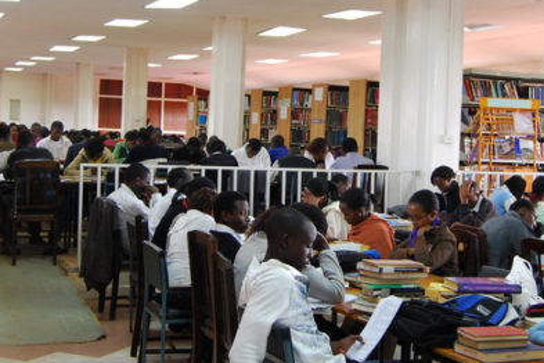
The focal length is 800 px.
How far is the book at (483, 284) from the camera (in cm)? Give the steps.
Endpoints: (444, 284), (522, 287)
Real size ≈ 36.0 cm
Apparent size = sqrt((522 - 444)^2 + (287 - 284)^2) = 78 px
Depth = focal length * real size / apparent size = 800 * 36.0 / 78 = 369.2 cm
